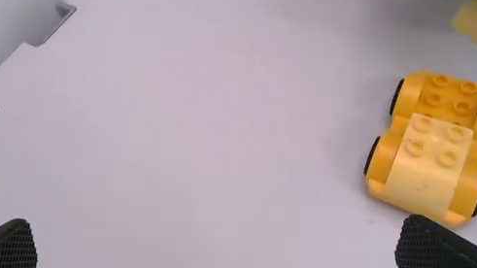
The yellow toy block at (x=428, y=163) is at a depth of 200 millimeters.
